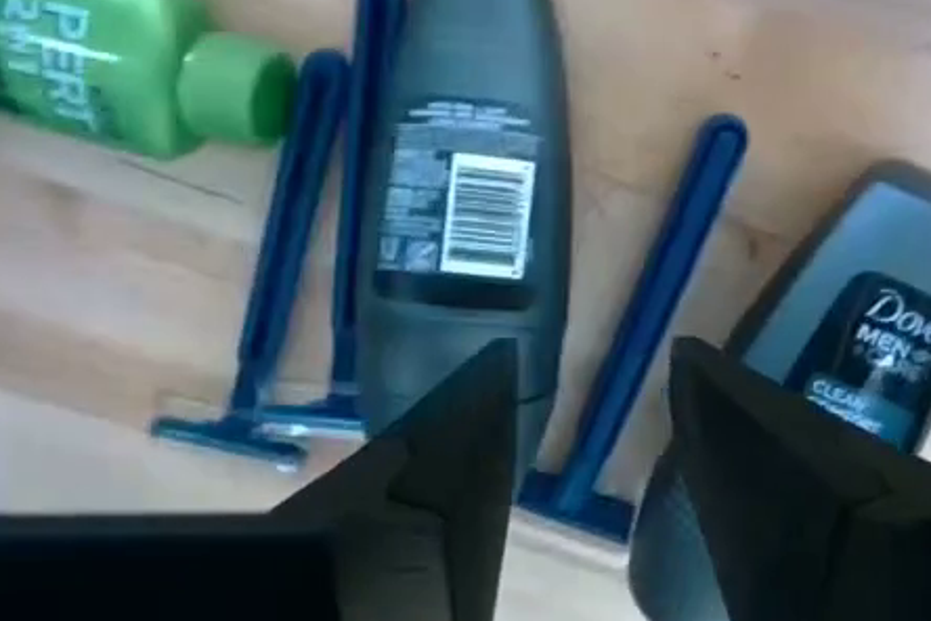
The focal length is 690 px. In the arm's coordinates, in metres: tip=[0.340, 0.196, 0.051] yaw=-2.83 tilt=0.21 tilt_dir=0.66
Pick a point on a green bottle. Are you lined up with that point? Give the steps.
Green bottle: pixel (22, 40)
Spot straight below the gripper: (633, 240)
Error right in the image ≈ -0.122 m
Error up in the image ≈ 0.046 m
Image right, in the arm's axes = (cos(yaw), sin(yaw)) = (cos(-2.83), sin(-2.83)) = (-0.952, -0.307)
Image up, in the arm's axes = (-sin(yaw), cos(yaw)) = (0.307, -0.952)
Move = error right × image right + error up × image up = -0.122 × (-0.952, -0.307) + 0.046 × (0.307, -0.952) = (0.130, -0.006) m
Goal = tip + move = (0.340, 0.196) + (0.130, -0.006) = (0.470, 0.190) m
Length of the move = √(0.130² + (-0.006)²) = 0.130 m
Lined up (within 0.02 m)? 0.130 ≥ 0.02, so no
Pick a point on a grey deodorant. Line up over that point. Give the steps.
Grey deodorant: pixel (860, 357)
Spot straight below the gripper: (633, 240)
Error right in the image ≈ 0.046 m
Error up in the image ≈ -0.010 m
Image right, in the arm's axes = (cos(yaw), sin(yaw)) = (cos(-2.83), sin(-2.83)) = (-0.952, -0.307)
Image up, in the arm's axes = (-sin(yaw), cos(yaw)) = (0.307, -0.952)
Move = error right × image right + error up × image up = 0.046 × (-0.952, -0.307) + (-0.010) × (0.307, -0.952) = (-0.047, -0.005) m
Goal = tip + move = (0.340, 0.196) + (-0.047, -0.005) = (0.293, 0.191) m
Length of the move = √((-0.047)² + (-0.005)²) = 0.047 m
Lined up before moving (within 0.02 m)? 0.047 ≥ 0.02, so no
